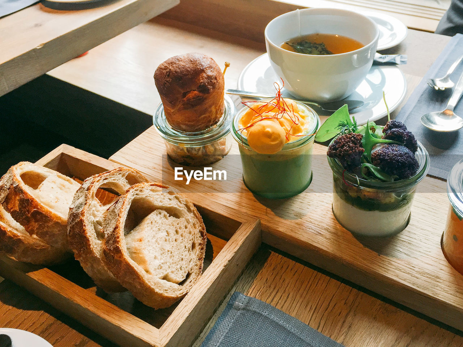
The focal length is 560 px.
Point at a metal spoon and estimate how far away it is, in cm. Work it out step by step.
Position in the image: (321, 106)
Endpoints: (225, 90), (362, 104)
Apparent size = sqrt((362 - 225)^2 + (104 - 90)^2) = 138 px
Actual size: about 12.7 cm
Distance = focal length * actual size / apparent size = 560 * 12.7 / 138 = 51.5 cm
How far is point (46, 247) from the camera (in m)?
0.414
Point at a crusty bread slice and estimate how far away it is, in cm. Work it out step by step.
Position in the image: (154, 244)
Endpoints: (142, 183), (167, 307)
Apparent size = sqrt((167 - 142)^2 + (307 - 183)^2) = 126 px
Actual size: about 9.2 cm
Distance = focal length * actual size / apparent size = 560 * 9.2 / 126 = 40.9 cm
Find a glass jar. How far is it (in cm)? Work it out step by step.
Position in the image: (375, 200)
Endpoints: (333, 211), (425, 176)
Apparent size = sqrt((425 - 333)^2 + (211 - 176)^2) = 98 px
Actual size: about 6.9 cm
Distance = focal length * actual size / apparent size = 560 * 6.9 / 98 = 39.4 cm
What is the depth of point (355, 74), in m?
0.490
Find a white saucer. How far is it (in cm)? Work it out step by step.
Position in the image: (364, 92)
Endpoints: (239, 77), (404, 96)
Apparent size = sqrt((404 - 239)^2 + (96 - 77)^2) = 166 px
Actual size: about 15.9 cm
Distance = focal length * actual size / apparent size = 560 * 15.9 / 166 = 53.6 cm
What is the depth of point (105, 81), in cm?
64.5
